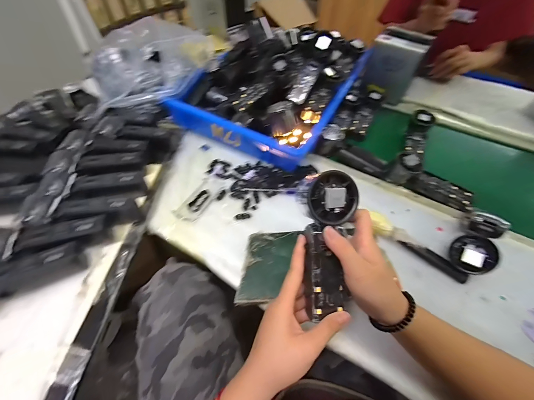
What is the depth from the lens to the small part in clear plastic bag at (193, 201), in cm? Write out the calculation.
Edges: (216, 179), (178, 218)
Real size parallel to the image plane: about 10.3 cm
Apparent size = sqrt((216 - 178)^2 + (218 - 179)^2) = 54 px
Focal length: about 240 px
Distance from the camera = focal length * real size / apparent size = 240 * 10.3 / 54 = 45.8 cm
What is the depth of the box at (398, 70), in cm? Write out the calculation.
Edges: (422, 33), (385, 103)
Real size parallel to the image plane: about 22.1 cm
Apparent size = sqrt((422 - 385)^2 + (103 - 33)^2) = 79 px
Distance from the camera = focal length * real size / apparent size = 240 * 22.1 / 79 = 67.1 cm
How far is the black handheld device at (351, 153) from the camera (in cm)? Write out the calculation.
Edges: (320, 137), (388, 164)
Real size parallel to the image plane: about 16.3 cm
Apparent size = sqrt((388 - 320)^2 + (164 - 137)^2) = 73 px
Distance from the camera = focal length * real size / apparent size = 240 * 16.3 / 73 = 53.6 cm
